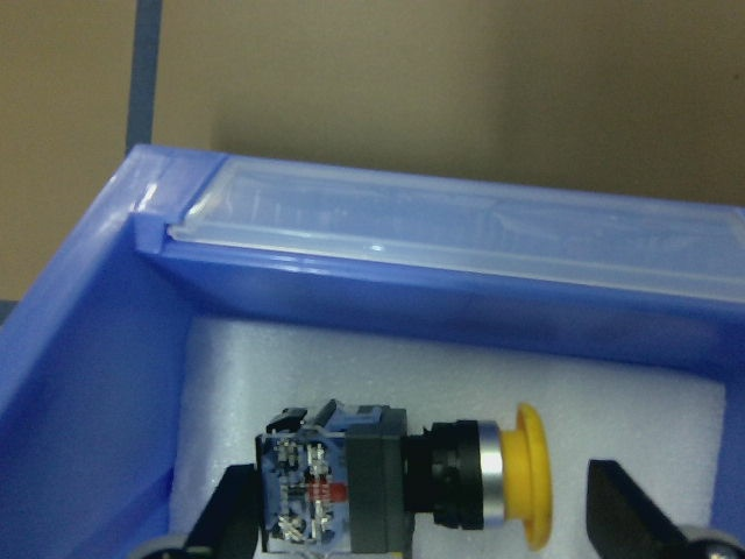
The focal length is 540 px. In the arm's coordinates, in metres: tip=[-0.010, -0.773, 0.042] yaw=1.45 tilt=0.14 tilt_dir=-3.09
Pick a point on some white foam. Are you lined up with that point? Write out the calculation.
White foam: at (653, 419)
Going straight down, the gripper lands at: (417, 475)
Error right in the image ≈ 0.076 m
Error up in the image ≈ 0.011 m
Image right, in the arm's axes = (cos(yaw), sin(yaw)) = (cos(1.45), sin(1.45)) = (0.121, 0.993)
Image up, in the arm's axes = (-sin(yaw), cos(yaw)) = (-0.993, 0.121)
Move = error right × image right + error up × image up = 0.076 × (0.121, 0.993) + 0.011 × (-0.993, 0.121) = (-0.002, 0.077) m
Goal = tip + move = (-0.010, -0.773) + (-0.002, 0.077) = (-0.012, -0.696) m
Distance to move = √((-0.002)² + 0.077²) = 0.077 m
Lined up (within 0.02 m)? 0.077 ≥ 0.02, so no
